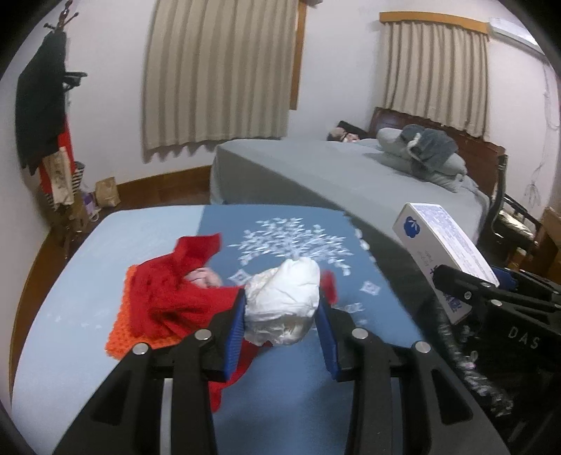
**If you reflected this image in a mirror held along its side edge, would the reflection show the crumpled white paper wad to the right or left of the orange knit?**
Left.

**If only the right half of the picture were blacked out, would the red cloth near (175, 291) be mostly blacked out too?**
No.

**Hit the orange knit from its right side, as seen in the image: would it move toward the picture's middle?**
No.

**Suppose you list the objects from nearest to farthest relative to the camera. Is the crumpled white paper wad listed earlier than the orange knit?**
Yes.

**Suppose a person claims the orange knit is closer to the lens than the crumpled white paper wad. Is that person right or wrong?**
Wrong.

